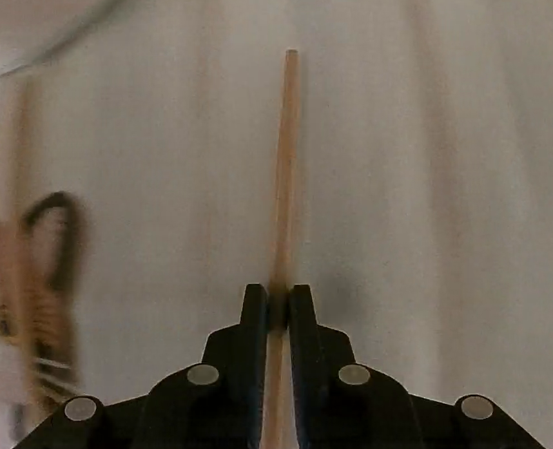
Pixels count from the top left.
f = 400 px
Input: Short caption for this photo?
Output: Gripper at a thin wooden stick
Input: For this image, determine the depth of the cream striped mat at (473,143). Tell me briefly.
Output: About 6.5 inches.
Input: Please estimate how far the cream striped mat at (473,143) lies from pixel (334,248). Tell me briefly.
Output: roughly 3.2 inches
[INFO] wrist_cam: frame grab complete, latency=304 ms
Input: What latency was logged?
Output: 304 ms
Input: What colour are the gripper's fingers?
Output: Black
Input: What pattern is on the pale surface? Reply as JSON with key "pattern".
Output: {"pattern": "faint stripes"}
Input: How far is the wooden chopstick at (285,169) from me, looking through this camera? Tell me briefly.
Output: Depth: 6.5 inches.
